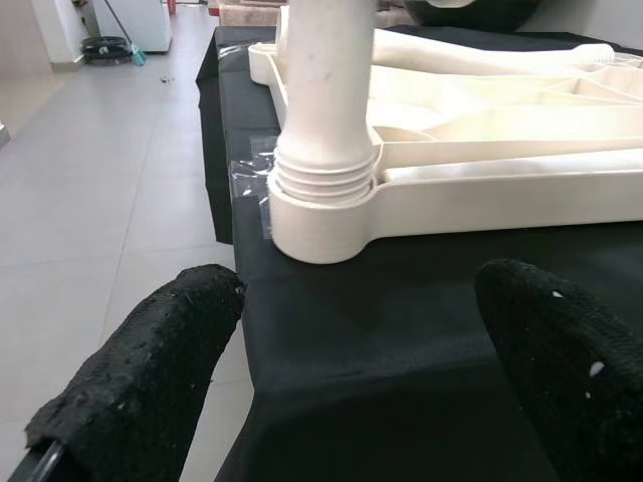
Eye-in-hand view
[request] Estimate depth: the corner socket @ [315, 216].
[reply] Roughly 21.5 centimeters
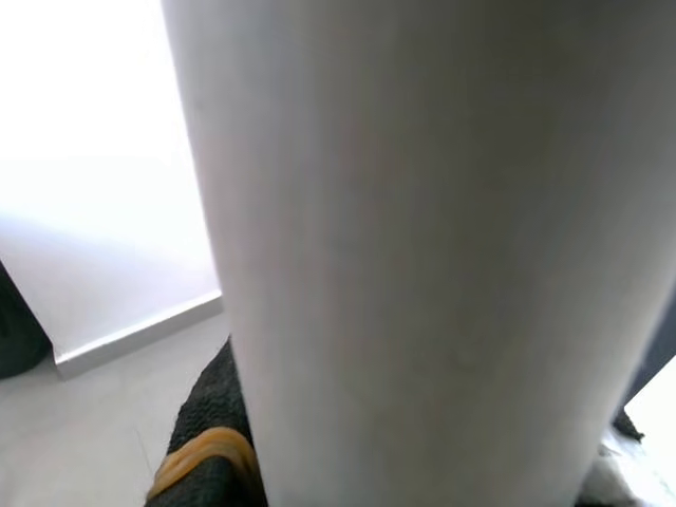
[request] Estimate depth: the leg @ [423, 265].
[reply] Roughly 5.3 centimeters
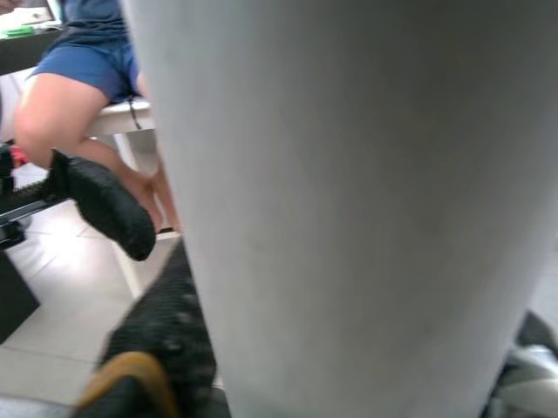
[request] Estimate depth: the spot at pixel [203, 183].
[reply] Roughly 5.7 centimeters
